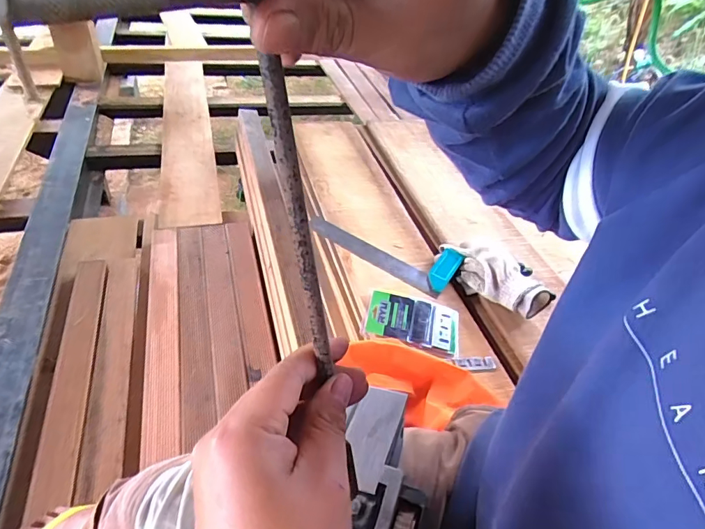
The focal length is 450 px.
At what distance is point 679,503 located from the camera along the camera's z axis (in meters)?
0.204

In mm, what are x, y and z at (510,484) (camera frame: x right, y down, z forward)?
(102, 143, 299)

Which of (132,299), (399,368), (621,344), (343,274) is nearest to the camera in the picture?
(621,344)

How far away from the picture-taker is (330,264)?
89.9 centimetres

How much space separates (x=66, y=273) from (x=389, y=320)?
0.995 m

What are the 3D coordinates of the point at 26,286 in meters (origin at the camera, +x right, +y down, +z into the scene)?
(-0.760, 0.051, 1.030)

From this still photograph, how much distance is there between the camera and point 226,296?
112.5 centimetres

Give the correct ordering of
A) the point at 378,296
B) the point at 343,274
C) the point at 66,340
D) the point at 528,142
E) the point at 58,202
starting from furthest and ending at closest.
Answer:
the point at 58,202, the point at 66,340, the point at 343,274, the point at 378,296, the point at 528,142

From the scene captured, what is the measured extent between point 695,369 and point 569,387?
0.247ft

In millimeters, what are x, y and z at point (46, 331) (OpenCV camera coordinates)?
(-703, 153, 1017)

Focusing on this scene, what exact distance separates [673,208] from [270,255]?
956 mm

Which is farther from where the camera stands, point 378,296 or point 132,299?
point 132,299

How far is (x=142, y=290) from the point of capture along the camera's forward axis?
3.813ft

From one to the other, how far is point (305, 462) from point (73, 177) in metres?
1.583

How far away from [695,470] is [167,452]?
846mm

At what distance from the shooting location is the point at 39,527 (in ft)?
2.292

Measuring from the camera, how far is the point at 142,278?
47.10 inches

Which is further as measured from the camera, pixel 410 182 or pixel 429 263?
pixel 410 182

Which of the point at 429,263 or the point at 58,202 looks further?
the point at 58,202

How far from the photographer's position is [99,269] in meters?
1.188

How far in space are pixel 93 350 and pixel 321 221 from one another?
60.0cm

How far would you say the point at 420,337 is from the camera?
734 mm

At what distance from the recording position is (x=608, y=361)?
0.260m
